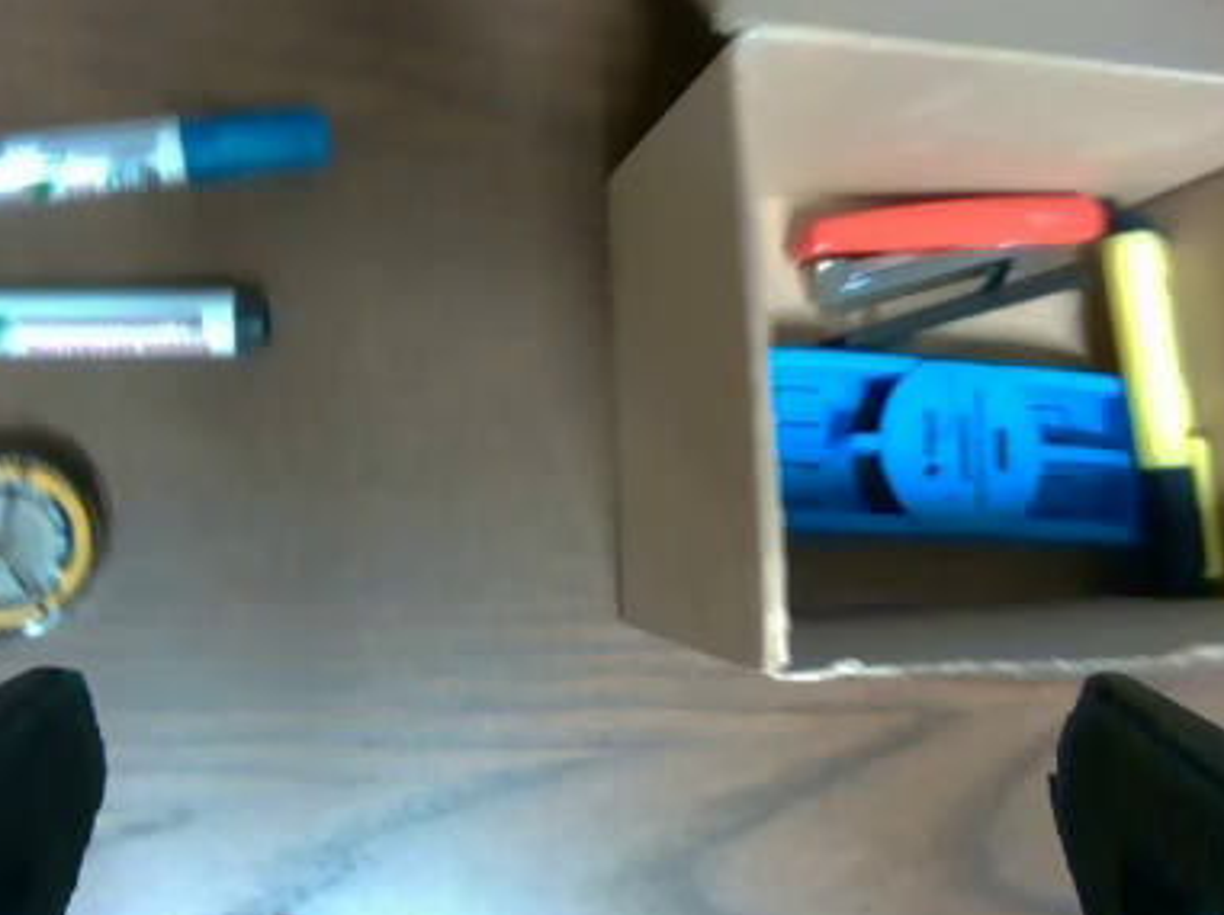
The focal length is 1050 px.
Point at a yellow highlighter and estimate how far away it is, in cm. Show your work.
Pixel: (1187, 540)
Edges: (1135, 230), (1194, 588)
Size in the image = √((1194 − 1135)² + (588 − 230)²) = 363 px
Physical size ≈ 11.1 cm
Depth = focal length × physical size ÷ size in the image = 1050 × 11.1 ÷ 363 = 32.1 cm
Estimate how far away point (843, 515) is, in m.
0.297
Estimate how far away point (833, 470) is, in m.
0.302
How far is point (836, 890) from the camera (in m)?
0.306
